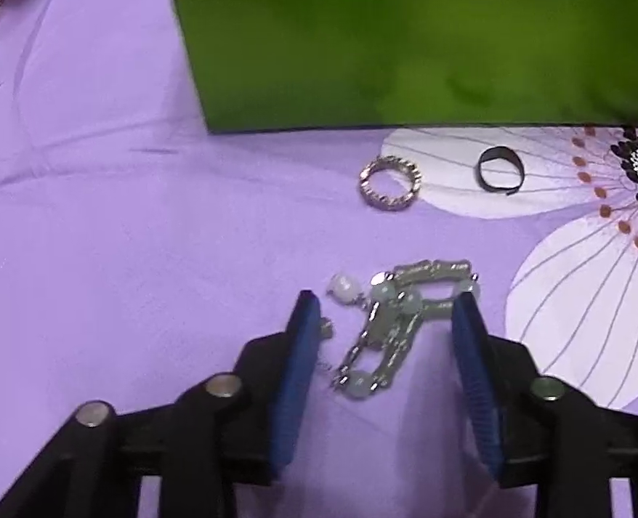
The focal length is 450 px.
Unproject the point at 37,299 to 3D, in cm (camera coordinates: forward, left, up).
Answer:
(14.3, 10.6, -1.9)

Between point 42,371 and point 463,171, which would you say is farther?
point 463,171

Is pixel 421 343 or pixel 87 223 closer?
pixel 421 343

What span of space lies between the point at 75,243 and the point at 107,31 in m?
0.14

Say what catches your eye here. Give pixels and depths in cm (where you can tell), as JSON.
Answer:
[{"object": "green box", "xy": [457, 71], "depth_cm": 14.6}, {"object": "silver-and-jade bracelet", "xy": [395, 329]}, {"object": "silver ring", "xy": [389, 184]}, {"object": "black ring", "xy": [501, 169]}]

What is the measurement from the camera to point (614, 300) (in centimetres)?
13.8

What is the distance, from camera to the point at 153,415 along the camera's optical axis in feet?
0.27

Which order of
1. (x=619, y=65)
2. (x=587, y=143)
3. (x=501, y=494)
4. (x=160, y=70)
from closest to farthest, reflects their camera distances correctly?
1. (x=501, y=494)
2. (x=619, y=65)
3. (x=587, y=143)
4. (x=160, y=70)

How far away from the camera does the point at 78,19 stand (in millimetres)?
220

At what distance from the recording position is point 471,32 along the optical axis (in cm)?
12.9

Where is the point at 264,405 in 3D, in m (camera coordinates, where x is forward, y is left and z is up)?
(0.082, 0.011, -0.028)

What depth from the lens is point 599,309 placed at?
0.14 metres

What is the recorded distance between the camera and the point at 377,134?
172 millimetres

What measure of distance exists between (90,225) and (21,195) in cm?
4.5

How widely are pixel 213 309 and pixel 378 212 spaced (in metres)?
0.07

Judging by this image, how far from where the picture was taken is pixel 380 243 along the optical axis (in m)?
0.15

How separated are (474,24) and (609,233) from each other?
0.10 m

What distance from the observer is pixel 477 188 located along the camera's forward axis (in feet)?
0.53
